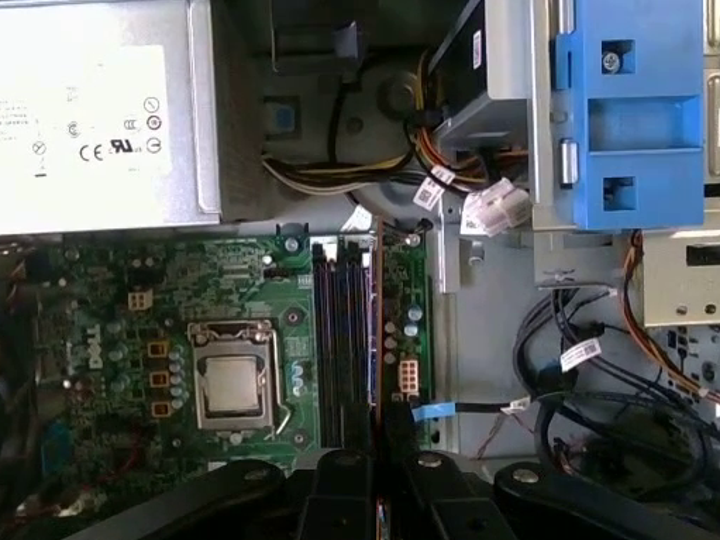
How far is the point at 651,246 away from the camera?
0.193 metres

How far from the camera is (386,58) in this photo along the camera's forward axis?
331 mm

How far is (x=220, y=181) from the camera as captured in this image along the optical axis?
188 mm

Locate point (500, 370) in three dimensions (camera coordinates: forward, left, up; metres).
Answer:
(0.363, -0.090, -0.064)

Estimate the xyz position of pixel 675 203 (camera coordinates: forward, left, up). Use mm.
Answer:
(183, -102, 21)

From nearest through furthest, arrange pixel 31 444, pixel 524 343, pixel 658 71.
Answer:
pixel 658 71
pixel 31 444
pixel 524 343

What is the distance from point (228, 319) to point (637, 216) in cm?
23.1

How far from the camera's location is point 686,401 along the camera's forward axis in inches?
13.14

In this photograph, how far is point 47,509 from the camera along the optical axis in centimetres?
32.6

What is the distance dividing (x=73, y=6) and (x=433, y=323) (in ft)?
0.835

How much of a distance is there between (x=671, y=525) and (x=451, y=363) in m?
0.270

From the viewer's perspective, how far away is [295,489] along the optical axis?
11.2cm

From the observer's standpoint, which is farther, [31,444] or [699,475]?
[699,475]

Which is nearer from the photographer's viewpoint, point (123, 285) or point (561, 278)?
point (561, 278)

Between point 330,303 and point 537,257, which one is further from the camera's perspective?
point 330,303

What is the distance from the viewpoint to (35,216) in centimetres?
18.4

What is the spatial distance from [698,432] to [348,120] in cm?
26.1

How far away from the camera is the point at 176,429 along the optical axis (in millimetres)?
338

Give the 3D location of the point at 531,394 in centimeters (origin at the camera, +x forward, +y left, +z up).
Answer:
(35.0, -10.6, -7.6)

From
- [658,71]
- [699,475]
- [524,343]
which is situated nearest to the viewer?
[658,71]

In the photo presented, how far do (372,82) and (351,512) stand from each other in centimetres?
28.6

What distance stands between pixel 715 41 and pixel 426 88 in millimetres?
138

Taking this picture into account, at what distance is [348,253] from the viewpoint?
1.061 ft
